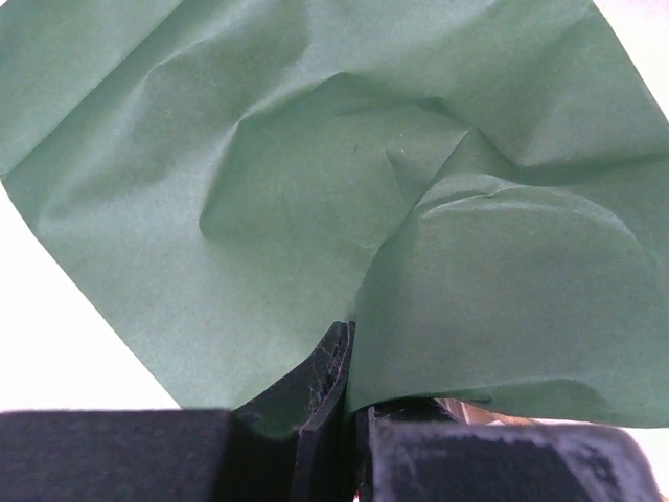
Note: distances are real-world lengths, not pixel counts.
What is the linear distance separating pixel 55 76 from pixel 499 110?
0.26m

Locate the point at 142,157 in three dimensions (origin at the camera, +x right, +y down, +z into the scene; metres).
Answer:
(-0.112, -0.055, 0.278)

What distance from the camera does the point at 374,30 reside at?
0.24 metres

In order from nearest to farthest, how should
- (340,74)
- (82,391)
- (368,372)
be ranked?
(368,372), (340,74), (82,391)

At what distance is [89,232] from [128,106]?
8.1 centimetres

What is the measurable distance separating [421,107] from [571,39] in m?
0.08

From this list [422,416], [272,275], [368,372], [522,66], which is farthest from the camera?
[272,275]

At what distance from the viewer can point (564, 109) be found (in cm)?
21.0

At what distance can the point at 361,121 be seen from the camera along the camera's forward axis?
0.25 meters

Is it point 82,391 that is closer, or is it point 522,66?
point 522,66

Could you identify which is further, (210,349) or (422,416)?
(210,349)

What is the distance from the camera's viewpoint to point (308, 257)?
26.1cm

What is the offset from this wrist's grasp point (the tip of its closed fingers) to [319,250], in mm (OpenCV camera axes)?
(-16, -26, 110)

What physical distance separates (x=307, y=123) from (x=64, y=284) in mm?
216

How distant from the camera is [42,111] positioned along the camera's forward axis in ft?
0.94

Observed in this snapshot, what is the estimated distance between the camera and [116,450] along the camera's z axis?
3.5 cm

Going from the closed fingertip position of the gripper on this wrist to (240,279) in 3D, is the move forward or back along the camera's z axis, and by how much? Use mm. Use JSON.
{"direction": "forward", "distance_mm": 127}

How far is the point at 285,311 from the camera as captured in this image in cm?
26.7

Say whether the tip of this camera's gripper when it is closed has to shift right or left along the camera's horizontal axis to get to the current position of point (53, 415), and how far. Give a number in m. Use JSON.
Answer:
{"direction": "left", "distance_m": 0.030}

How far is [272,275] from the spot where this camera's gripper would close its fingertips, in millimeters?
130

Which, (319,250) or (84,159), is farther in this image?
(84,159)

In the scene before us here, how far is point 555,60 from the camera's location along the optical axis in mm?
211

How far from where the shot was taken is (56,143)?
0.948 ft

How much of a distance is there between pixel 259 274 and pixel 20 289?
0.20m

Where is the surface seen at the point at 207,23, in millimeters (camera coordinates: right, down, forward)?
(-69, -125, 255)

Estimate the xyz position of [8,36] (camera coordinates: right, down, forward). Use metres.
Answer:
(-0.186, -0.124, 0.279)

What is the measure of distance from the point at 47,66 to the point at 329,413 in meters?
0.29
